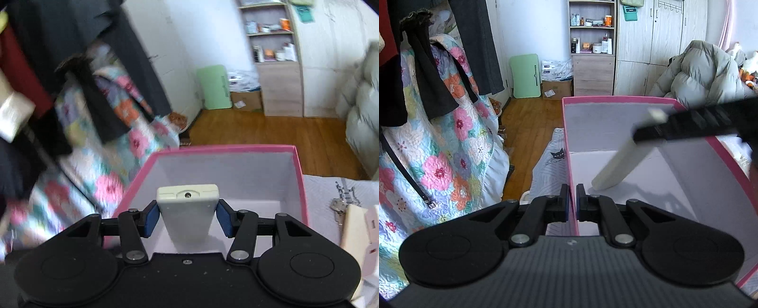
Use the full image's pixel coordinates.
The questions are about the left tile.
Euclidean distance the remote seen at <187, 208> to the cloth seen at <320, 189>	25 cm
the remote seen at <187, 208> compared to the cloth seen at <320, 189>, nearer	The remote
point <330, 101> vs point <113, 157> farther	Point <330, 101>
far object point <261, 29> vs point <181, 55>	Point <181, 55>
